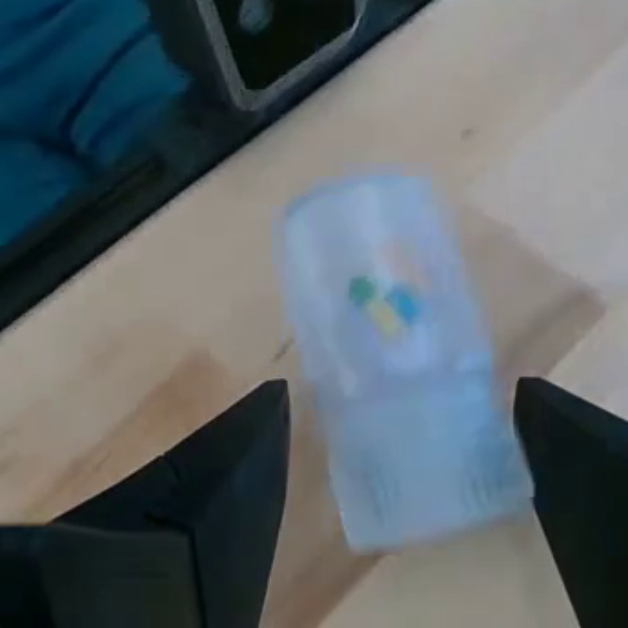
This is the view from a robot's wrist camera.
<question>pointing at the pale bluish bottle at pixel (388, 364): required horizontal and vertical move
Round it. Tell me briefly.</question>
<answer>0 centimetres left and 1 centimetre up, roughly.</answer>
